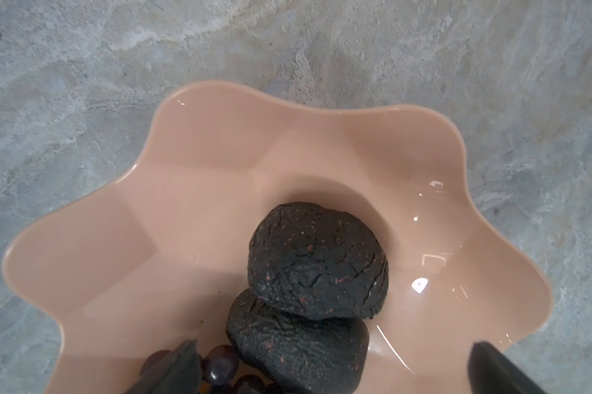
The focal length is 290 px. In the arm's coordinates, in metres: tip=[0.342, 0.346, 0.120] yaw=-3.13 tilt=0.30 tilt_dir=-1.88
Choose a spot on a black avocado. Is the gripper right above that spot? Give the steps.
Black avocado: at (318, 264)
Going straight down, the gripper lands at: (332, 287)
Offset right in the picture ≈ -0.007 m
Offset up in the picture ≈ 0.012 m
Picture right, in the arm's axes = (cos(yaw), sin(yaw)) = (cos(-3.13), sin(-3.13)) = (-1.000, -0.012)
Picture up, in the arm's axes = (-sin(yaw), cos(yaw)) = (0.012, -1.000)
Move = offset right × picture right + offset up × picture up = -0.007 × (-1.000, -0.012) + 0.012 × (0.012, -1.000) = (0.007, -0.012) m
New position = tip + move = (0.342, 0.346) + (0.007, -0.012) = (0.349, 0.334) m
Length of the move = √(0.007² + (-0.012)²) = 0.014 m
Lined up (within 0.02 m)? 0.014 < 0.02, so yes
